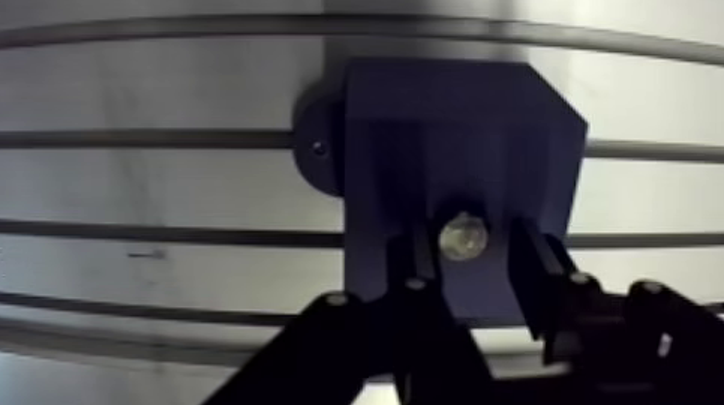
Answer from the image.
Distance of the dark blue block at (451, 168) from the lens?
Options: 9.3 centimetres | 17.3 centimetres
17.3 centimetres

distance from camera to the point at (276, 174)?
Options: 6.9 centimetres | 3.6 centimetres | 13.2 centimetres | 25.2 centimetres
25.2 centimetres

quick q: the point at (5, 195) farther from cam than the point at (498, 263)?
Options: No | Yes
Yes

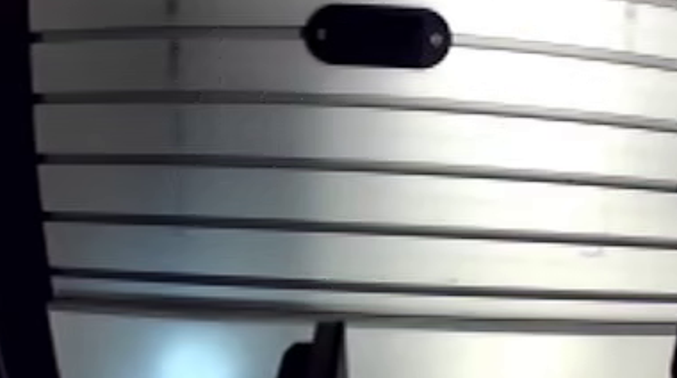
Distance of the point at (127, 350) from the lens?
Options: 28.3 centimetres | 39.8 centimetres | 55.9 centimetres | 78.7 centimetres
55.9 centimetres

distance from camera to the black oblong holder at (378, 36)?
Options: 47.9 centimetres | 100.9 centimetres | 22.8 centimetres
47.9 centimetres

